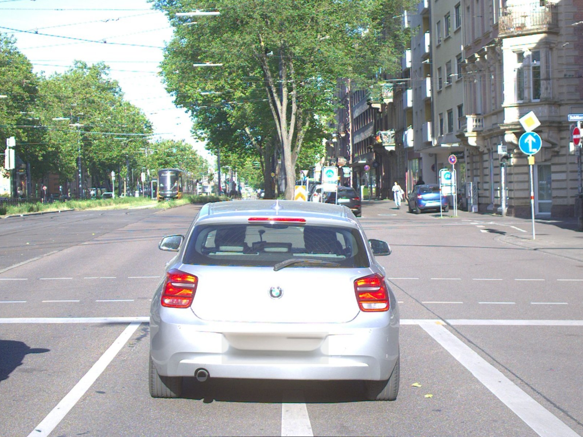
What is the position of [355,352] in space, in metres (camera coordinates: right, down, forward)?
(0.42, 0.87, 8.18)

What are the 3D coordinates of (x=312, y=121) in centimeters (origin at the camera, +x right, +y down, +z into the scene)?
(121, -557, 7223)

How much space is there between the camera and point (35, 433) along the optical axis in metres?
7.75

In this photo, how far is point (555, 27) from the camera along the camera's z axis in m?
51.5

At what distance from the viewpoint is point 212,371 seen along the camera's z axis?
27.0 feet

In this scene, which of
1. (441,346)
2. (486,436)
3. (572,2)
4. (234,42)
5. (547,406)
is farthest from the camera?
(234,42)

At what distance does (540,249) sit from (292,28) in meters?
40.3

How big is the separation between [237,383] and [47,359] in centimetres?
290

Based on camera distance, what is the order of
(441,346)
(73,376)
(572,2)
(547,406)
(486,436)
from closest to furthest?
1. (486,436)
2. (547,406)
3. (73,376)
4. (441,346)
5. (572,2)

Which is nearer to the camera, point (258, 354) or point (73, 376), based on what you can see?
point (258, 354)

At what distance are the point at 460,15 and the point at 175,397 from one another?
64.2 meters

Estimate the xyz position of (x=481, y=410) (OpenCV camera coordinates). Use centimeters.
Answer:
(133, 134, 875)

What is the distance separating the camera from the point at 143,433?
7784 millimetres

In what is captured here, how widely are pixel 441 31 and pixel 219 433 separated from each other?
72.0 meters

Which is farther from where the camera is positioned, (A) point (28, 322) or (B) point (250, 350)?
(A) point (28, 322)

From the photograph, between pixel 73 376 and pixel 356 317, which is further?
pixel 73 376

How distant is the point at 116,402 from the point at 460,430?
2434mm

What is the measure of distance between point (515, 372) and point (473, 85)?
58376mm

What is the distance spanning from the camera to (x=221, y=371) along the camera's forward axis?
8.21 m

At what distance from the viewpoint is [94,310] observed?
15.1 metres

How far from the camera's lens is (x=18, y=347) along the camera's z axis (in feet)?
38.3

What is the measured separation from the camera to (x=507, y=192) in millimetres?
57781

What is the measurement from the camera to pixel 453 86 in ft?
244
